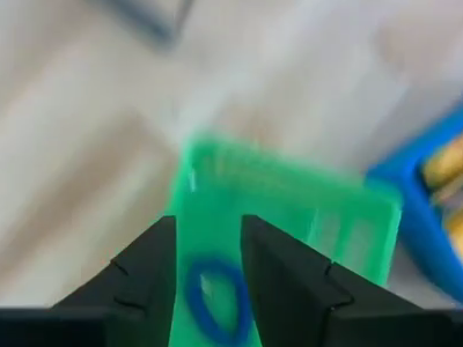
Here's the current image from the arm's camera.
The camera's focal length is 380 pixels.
Does the green bin located at 289,218 appear on the left or right relative to the tool tip?
right

How far does the hand have to reach forward to get level with the green bin located at 289,218 (m)?
0.104

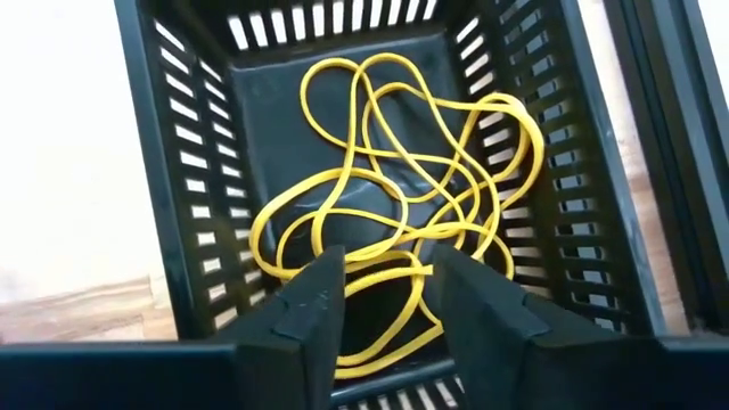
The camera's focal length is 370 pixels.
How far does the hand have to reach forward to get level with the black bin located at 393,49 (m)?
0.060

